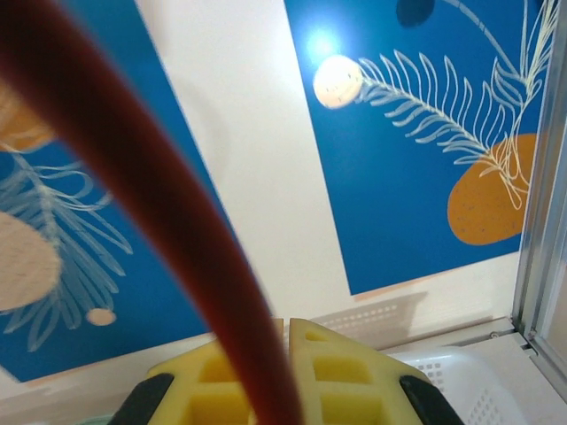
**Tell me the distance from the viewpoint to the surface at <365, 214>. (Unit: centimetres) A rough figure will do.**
About 44 centimetres

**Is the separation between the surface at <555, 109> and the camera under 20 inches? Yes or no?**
Yes

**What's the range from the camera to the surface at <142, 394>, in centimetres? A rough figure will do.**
About 6 centimetres

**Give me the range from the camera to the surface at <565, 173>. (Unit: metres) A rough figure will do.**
About 0.40 metres

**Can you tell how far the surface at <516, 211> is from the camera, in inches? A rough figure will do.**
About 18 inches

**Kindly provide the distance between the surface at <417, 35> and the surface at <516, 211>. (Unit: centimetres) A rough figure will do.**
About 28 centimetres

